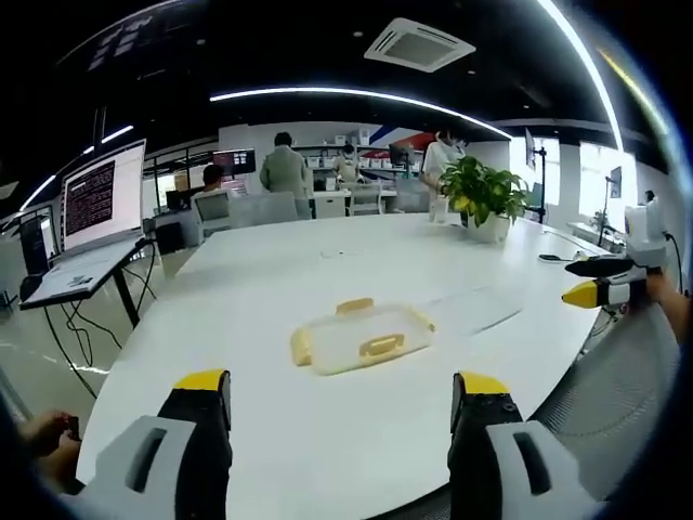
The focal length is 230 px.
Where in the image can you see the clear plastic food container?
(361,337)

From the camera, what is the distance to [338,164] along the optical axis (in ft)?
17.111

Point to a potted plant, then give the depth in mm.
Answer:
(483,198), 697 mm

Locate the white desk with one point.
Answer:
(325, 456)

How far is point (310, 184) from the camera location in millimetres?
3056

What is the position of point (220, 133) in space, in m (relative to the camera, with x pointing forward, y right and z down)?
(4.398, -3.085, -3.372)

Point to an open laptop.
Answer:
(101, 210)

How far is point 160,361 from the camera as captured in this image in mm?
237

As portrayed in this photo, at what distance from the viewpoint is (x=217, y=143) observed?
4.455 meters

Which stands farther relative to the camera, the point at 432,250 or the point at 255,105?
the point at 255,105

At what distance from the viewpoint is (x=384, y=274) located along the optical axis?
516 millimetres

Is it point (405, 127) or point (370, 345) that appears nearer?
point (370, 345)

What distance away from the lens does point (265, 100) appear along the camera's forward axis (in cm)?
400.5

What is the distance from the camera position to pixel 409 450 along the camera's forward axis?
0.151m

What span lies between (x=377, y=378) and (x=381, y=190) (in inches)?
141.28

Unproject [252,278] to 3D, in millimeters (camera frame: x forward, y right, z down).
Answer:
(513, -215, 25)

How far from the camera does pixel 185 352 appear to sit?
0.265m

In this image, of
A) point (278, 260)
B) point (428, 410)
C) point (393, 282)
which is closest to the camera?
point (428, 410)

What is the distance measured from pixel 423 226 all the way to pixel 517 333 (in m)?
0.789

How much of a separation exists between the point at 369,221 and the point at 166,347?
101.7cm

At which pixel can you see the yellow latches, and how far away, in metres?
(381, 346), 0.262 metres

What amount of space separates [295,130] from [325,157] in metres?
1.118
